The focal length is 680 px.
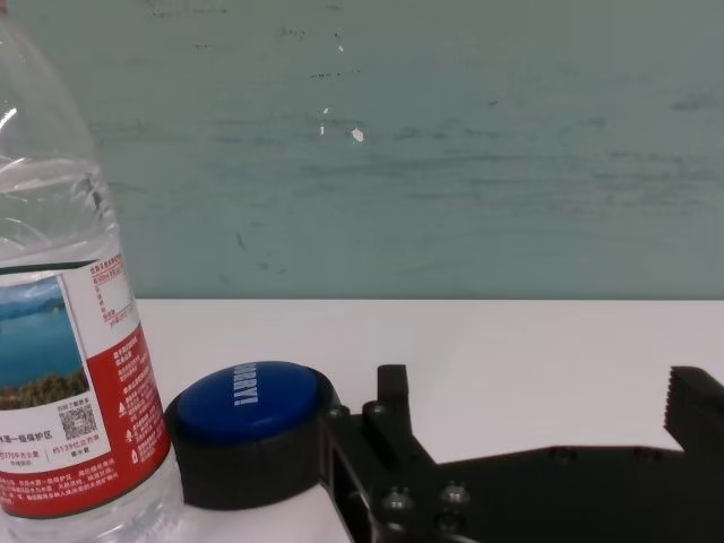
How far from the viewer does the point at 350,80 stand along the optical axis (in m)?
0.470

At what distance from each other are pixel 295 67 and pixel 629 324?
0.280 meters

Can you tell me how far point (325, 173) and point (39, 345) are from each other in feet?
0.999

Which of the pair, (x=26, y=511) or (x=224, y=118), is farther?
(x=224, y=118)

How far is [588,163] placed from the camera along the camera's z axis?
17.55 inches

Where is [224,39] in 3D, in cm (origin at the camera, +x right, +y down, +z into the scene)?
(-10.4, -17.0, 48.5)

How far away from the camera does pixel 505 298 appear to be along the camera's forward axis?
492 millimetres

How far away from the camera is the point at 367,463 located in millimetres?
119

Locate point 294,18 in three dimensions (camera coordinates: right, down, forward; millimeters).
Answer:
(-52, -178, 466)

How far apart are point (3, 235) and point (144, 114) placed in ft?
1.112

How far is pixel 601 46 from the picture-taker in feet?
1.380

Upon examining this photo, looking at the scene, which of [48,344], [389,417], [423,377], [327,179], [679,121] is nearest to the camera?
[389,417]

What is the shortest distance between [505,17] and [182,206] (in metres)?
0.277

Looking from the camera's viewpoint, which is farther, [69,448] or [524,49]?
[524,49]

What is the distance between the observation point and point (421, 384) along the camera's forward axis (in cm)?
38.3

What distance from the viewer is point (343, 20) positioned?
18.03 inches

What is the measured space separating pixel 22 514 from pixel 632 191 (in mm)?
380

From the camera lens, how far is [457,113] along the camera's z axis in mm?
458

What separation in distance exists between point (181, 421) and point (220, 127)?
0.899ft

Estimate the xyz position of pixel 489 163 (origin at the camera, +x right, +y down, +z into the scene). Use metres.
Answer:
(0.079, -0.079, 0.463)

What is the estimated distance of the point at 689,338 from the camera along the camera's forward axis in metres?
0.403

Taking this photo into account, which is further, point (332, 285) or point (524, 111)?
point (332, 285)

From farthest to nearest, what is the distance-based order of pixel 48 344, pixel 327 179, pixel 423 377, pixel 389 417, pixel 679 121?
pixel 327 179, pixel 679 121, pixel 423 377, pixel 48 344, pixel 389 417
